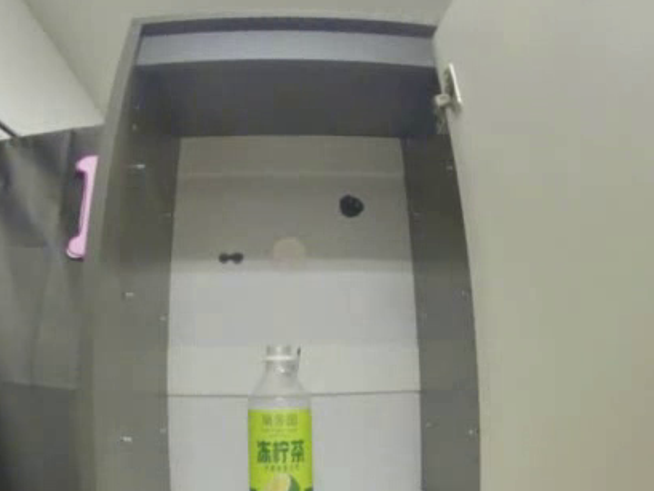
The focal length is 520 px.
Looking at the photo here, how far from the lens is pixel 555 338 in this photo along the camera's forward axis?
0.31 metres

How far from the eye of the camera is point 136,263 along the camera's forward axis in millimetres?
540

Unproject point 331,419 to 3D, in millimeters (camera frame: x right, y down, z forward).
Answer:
(9, 267, 654)

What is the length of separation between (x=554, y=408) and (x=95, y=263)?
390 millimetres

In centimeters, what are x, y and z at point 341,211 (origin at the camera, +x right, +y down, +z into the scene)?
(2.2, -5.9, 78.3)

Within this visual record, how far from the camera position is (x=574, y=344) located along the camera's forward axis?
289mm

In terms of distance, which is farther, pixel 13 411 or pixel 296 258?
pixel 13 411

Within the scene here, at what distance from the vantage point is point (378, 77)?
0.60m

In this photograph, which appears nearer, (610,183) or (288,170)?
(610,183)

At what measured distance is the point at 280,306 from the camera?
2.337 feet

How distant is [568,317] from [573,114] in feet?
0.49

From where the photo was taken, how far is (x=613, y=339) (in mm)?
250

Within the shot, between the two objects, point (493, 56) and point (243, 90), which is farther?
point (243, 90)

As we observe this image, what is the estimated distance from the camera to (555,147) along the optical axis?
321mm

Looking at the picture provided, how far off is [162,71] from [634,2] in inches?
19.81

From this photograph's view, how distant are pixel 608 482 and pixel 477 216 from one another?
29.5 centimetres

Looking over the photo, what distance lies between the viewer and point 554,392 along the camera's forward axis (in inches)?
12.09
